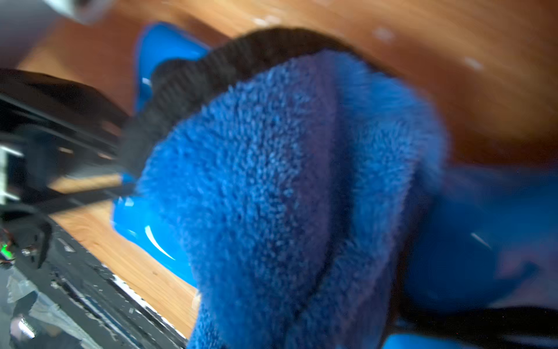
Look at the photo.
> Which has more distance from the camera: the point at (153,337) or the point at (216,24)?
The point at (153,337).
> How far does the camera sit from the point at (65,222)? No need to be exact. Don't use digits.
Nine inches.
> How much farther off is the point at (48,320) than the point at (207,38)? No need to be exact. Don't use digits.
Five inches.
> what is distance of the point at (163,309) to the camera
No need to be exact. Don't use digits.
Nine inches.
